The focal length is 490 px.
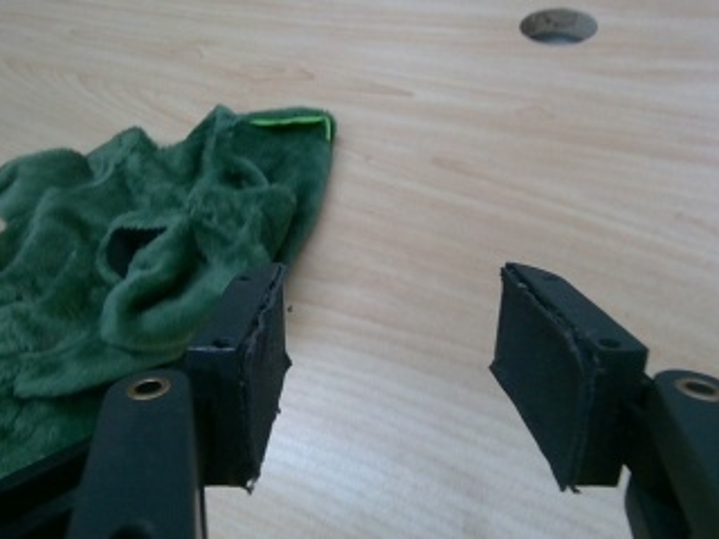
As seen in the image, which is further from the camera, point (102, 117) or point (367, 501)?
point (102, 117)

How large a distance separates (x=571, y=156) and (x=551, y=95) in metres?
0.05

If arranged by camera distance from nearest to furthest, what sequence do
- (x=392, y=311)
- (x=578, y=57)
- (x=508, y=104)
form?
(x=392, y=311) < (x=508, y=104) < (x=578, y=57)

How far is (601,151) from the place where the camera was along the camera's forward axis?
25.0 centimetres

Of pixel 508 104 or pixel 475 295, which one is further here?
pixel 508 104

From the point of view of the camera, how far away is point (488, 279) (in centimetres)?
20.9

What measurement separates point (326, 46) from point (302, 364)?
250mm

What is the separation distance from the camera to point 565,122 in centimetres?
26.7

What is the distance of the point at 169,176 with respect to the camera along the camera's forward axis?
0.820 ft

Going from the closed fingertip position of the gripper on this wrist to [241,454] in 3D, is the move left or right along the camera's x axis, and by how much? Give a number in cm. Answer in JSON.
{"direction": "left", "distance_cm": 2.5}

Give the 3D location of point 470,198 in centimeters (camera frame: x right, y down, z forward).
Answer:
(5.4, -3.5, 24.0)

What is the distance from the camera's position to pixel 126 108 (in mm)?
330

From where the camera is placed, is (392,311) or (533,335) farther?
(392,311)

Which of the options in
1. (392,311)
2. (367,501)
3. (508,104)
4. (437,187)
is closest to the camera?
(367,501)

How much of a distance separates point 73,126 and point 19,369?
8.16 inches

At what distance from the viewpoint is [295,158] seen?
0.24 meters

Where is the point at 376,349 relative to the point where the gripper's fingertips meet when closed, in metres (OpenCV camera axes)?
(0.000, 0.023, 0.083)

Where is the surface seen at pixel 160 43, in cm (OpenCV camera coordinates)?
(-15.8, -17.9, 38.3)

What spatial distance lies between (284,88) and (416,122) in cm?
9.8

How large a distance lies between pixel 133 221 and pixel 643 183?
0.773 feet

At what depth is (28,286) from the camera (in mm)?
206

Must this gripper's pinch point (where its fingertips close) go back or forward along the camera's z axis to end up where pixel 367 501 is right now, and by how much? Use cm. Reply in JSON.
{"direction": "forward", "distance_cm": 4.8}

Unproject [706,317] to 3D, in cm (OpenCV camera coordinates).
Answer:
(13.3, 1.8, 18.7)

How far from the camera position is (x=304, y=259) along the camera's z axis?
0.23 metres

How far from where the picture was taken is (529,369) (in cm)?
8.9

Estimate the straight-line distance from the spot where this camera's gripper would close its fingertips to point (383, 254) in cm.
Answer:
11.3

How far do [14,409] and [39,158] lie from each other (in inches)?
5.34
